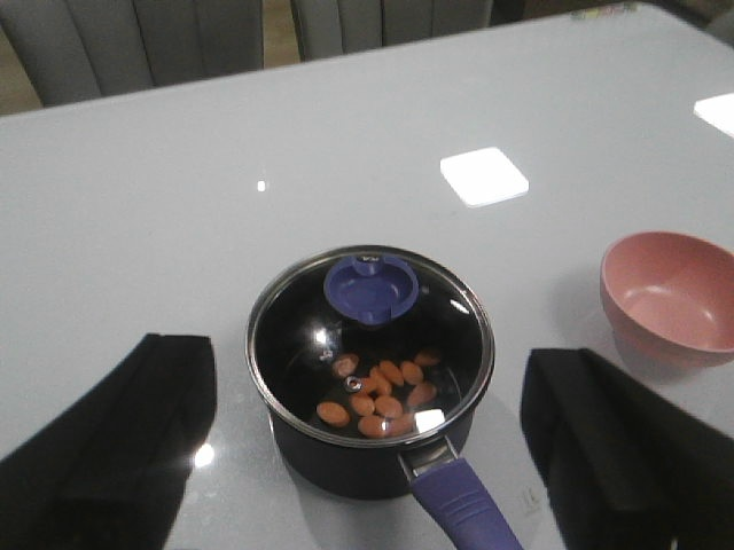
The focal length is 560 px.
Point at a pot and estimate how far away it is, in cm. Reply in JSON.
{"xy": [393, 415], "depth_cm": 42.5}
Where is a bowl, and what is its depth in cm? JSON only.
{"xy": [666, 281], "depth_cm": 51.5}
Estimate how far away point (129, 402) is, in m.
0.09
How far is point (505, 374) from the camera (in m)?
0.47
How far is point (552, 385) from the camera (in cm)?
9.5
